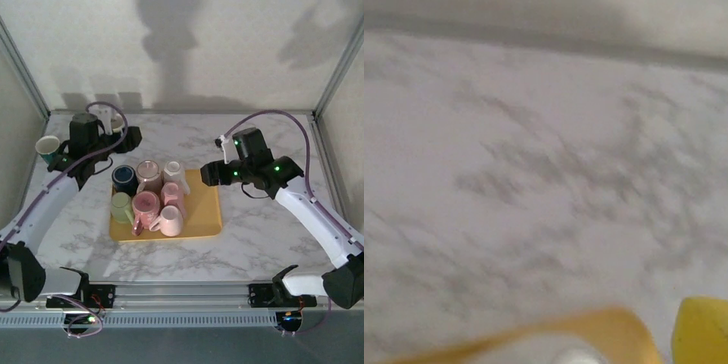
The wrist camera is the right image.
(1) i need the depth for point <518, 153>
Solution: 0.484 m.
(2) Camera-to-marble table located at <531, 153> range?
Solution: It's roughly 0.492 m from the lens.
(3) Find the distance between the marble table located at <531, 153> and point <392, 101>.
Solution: About 0.140 m, straight-line.
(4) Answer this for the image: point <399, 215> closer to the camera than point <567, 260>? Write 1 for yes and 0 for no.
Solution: 1
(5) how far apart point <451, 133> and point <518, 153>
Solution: Straight line: 0.069 m.
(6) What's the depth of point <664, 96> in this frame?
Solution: The depth is 0.651 m.
